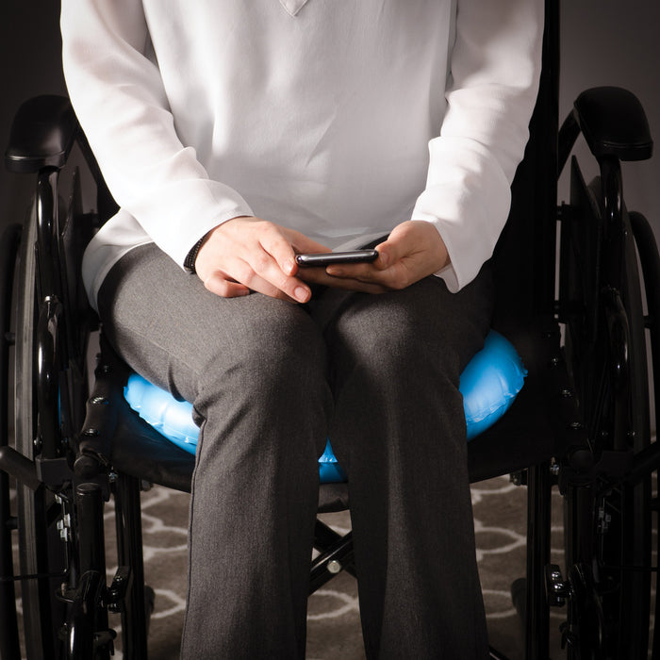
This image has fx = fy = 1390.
The blue inflatable cushion at pixel (477, 392) and point (417, 158) sit about 0.31m from each other.
From point (243, 470) to the black smartphone at pixel (337, 257) it is 0.24m.
The black smartphone is at a depth of 1.43m.
Seen from the camera, of point (417, 158) and point (243, 470) the further one is point (417, 158).
